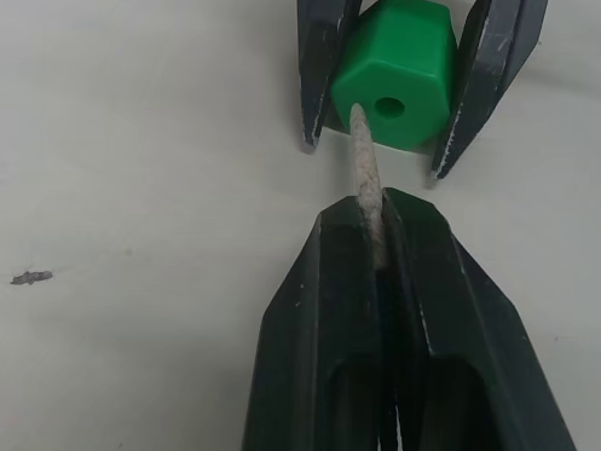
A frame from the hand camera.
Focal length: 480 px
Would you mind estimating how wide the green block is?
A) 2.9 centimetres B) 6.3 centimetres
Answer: A
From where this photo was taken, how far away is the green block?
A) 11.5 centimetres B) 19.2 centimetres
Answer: A
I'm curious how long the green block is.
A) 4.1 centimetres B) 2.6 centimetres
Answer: A
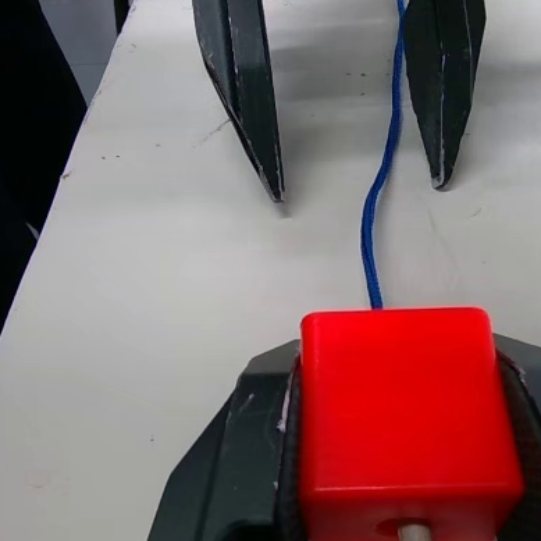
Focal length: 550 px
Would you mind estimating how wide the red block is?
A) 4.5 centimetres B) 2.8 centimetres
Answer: B
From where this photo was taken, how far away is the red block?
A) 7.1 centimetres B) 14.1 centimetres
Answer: A
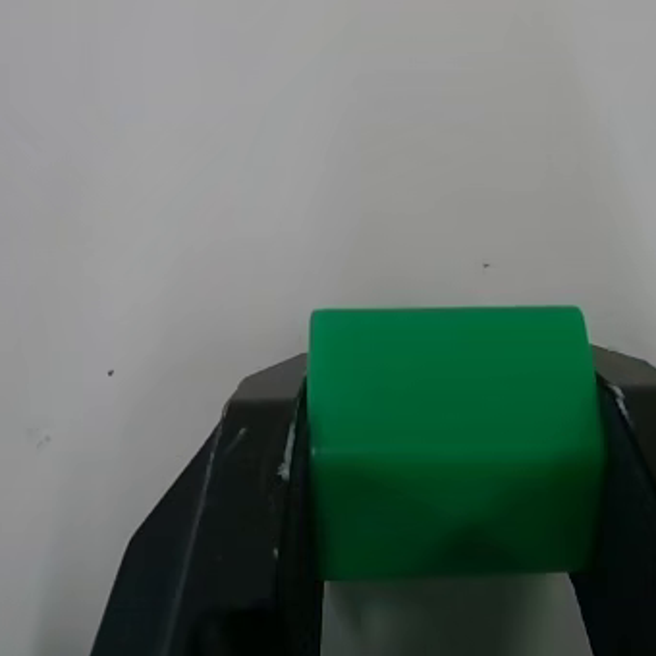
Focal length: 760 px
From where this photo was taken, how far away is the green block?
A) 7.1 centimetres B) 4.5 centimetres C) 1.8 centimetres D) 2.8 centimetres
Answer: A
